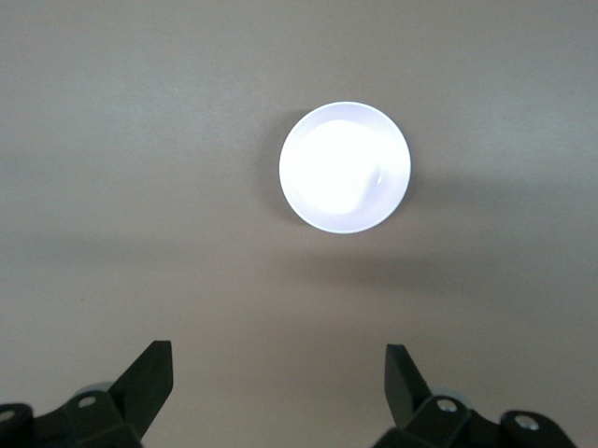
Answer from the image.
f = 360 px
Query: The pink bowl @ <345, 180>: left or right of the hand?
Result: right
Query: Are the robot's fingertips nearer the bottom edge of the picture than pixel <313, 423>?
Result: no
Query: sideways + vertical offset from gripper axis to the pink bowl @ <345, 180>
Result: right: 5.4cm / up: 9.2cm
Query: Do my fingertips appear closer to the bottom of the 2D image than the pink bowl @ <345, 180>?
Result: yes
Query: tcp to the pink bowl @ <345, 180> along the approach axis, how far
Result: 21.6cm
